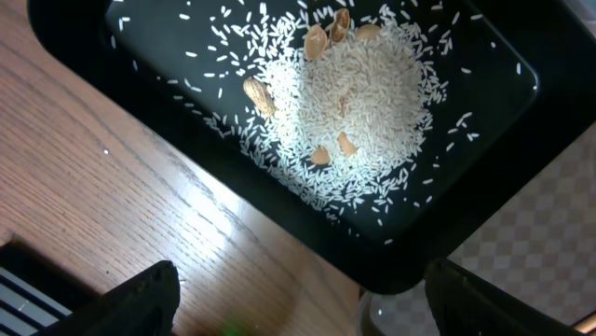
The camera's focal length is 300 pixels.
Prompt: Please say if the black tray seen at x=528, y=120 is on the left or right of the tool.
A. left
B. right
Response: B

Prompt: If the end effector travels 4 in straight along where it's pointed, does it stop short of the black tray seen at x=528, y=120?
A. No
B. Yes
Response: B

